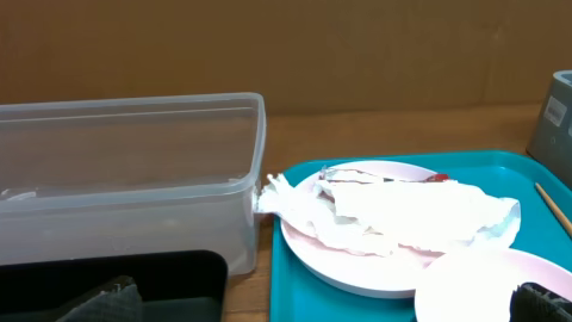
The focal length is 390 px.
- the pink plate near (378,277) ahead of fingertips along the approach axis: 0.16 m
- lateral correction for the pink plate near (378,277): 0.04 m right
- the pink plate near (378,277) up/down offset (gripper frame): 0.15 m down
